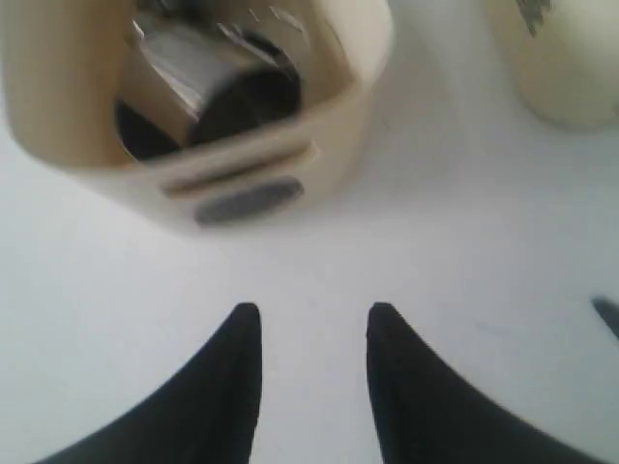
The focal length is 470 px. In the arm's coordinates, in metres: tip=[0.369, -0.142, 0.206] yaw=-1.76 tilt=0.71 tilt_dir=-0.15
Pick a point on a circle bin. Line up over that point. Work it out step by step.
Circle bin: pixel (65, 48)
Where the gripper would land: (319, 366)
Offset right in the image ≈ -0.152 m
Offset up in the image ≈ 0.179 m
Image right, in the arm's axes = (cos(yaw), sin(yaw)) = (cos(-1.76), sin(-1.76)) = (-0.188, -0.982)
Image up, in the arm's axes = (-sin(yaw), cos(yaw)) = (0.982, -0.188)
Move = offset right × image right + offset up × image up = -0.152 × (-0.188, -0.982) + 0.179 × (0.982, -0.188) = (0.204, 0.116) m
New position = tip + move = (0.369, -0.142) + (0.204, 0.116) = (0.573, -0.026) m
Length of the move = √(0.204² + 0.116²) = 0.235 m
Lined up to begin with (within 0.02 m)? 0.235 ≥ 0.02, so no
